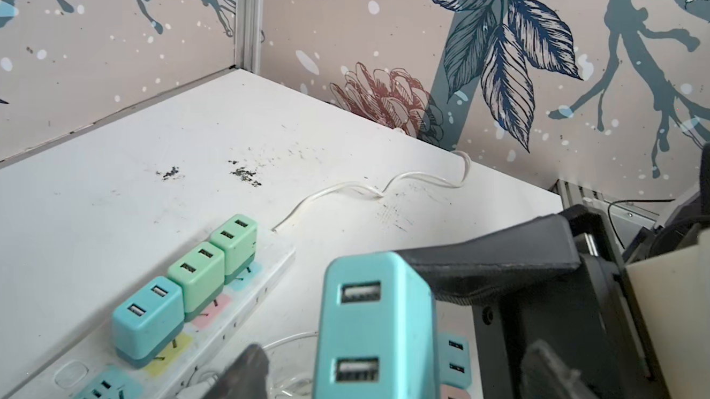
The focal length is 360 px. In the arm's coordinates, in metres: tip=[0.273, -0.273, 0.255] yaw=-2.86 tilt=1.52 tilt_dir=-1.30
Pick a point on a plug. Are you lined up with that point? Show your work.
Plug: pixel (374, 338)
Where the gripper would land if lowered vertically: (391, 359)
Offset right in the image ≈ -0.005 m
Offset up in the image ≈ 0.004 m
Image right, in the arm's axes = (cos(yaw), sin(yaw)) = (cos(-2.86), sin(-2.86)) = (-0.961, -0.278)
Image up, in the arm's axes = (-sin(yaw), cos(yaw)) = (0.278, -0.961)
Move = offset right · image right + offset up · image up = -0.005 · (-0.961, -0.278) + 0.004 · (0.278, -0.961) = (0.006, -0.002) m
Goal = tip + move = (0.273, -0.273) + (0.006, -0.002) = (0.279, -0.275) m
Length of the move = √(0.006² + (-0.002)²) = 0.006 m
Lined up (within 0.02 m)? 0.006 < 0.02, so yes
